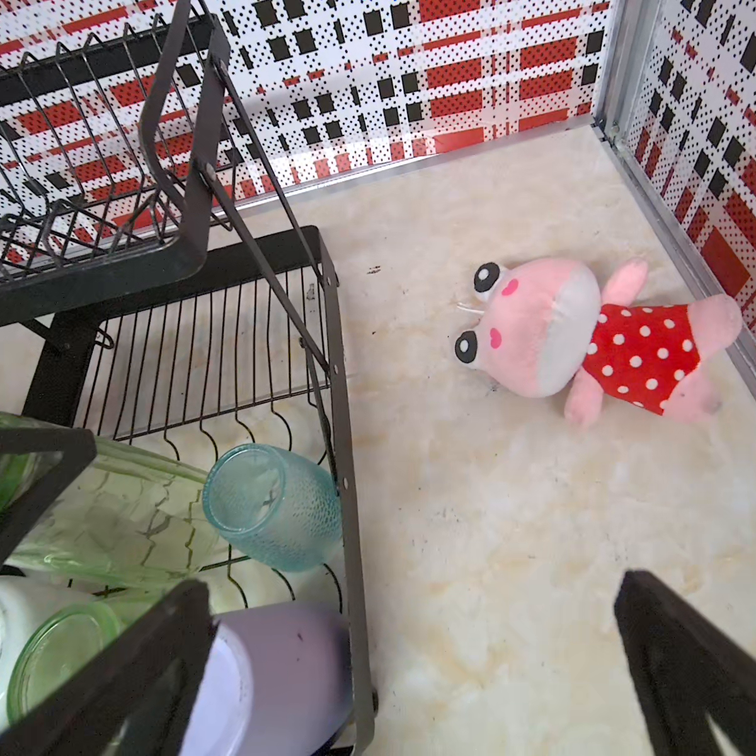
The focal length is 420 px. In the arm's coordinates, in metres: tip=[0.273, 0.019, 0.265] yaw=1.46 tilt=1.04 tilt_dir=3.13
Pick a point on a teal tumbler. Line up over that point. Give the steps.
Teal tumbler: pixel (270, 499)
Spot straight below the gripper: (472, 649)
Offset right in the image ~ -0.112 m
Offset up in the image ~ 0.070 m
Image right, in the arm's axes = (cos(yaw), sin(yaw)) = (cos(1.46), sin(1.46)) = (0.111, 0.994)
Image up, in the arm's axes = (-sin(yaw), cos(yaw)) = (-0.994, 0.111)
Move = offset right * image right + offset up * image up = -0.112 * (0.111, 0.994) + 0.070 * (-0.994, 0.111) = (-0.082, -0.104) m
New position = tip + move = (0.273, 0.019) + (-0.082, -0.104) = (0.191, -0.085) m
Distance to move = sqrt((-0.082)**2 + (-0.104)**2) = 0.132 m
Lined up before moving (within 0.02 m)? 0.132 >= 0.02, so no
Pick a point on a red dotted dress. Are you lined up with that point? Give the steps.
Red dotted dress: pixel (644, 355)
Spot straight below the gripper: (472, 649)
Offset right in the image ~ 0.146 m
Offset up in the image ~ 0.177 m
Image right, in the arm's axes = (cos(yaw), sin(yaw)) = (cos(1.46), sin(1.46)) = (0.111, 0.994)
Image up, in the arm's axes = (-sin(yaw), cos(yaw)) = (-0.994, 0.111)
Move = offset right * image right + offset up * image up = 0.146 * (0.111, 0.994) + 0.177 * (-0.994, 0.111) = (-0.160, 0.165) m
New position = tip + move = (0.273, 0.019) + (-0.160, 0.165) = (0.113, 0.184) m
Distance to move = sqrt((-0.160)**2 + 0.165**2) = 0.230 m
Lined up (within 0.02 m)? 0.230 >= 0.02, so no
